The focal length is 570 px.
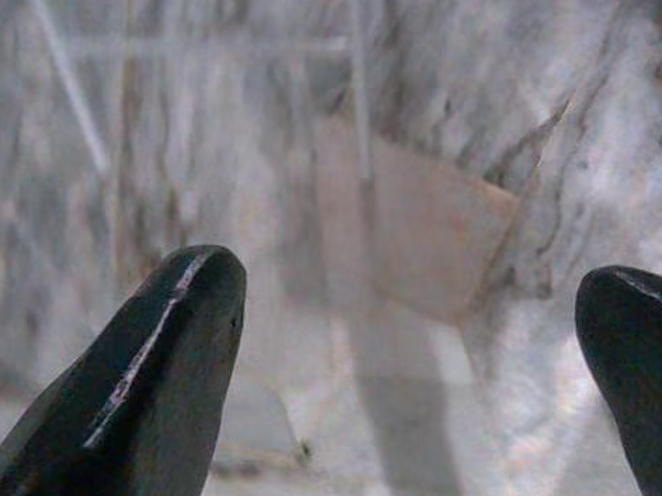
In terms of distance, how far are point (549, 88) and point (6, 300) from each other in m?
0.853

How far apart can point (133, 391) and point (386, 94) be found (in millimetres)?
826

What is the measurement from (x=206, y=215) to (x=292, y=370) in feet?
0.837

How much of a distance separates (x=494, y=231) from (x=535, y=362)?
17.7 cm

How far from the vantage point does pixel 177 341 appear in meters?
0.072

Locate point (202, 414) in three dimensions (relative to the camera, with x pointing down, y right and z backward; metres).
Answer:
(0.024, -0.018, -0.083)

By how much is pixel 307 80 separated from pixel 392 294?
36.0 cm

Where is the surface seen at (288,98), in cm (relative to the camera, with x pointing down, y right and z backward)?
(-22.5, -6.3, -87.0)

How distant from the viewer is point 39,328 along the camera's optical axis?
0.858 m

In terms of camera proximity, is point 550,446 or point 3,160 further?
point 3,160

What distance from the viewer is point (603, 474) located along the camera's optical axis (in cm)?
63.0

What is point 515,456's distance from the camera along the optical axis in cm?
65.7

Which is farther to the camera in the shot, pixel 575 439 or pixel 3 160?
pixel 3 160

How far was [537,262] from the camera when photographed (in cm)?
72.3

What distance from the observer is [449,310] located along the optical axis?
72.6cm

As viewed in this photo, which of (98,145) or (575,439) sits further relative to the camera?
(98,145)

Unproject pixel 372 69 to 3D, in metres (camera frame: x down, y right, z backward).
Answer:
(-0.272, 0.064, -0.865)

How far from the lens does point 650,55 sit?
802 mm

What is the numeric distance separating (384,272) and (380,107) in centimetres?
25.4

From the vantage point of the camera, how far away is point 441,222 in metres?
0.766

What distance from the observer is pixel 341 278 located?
2.512 ft
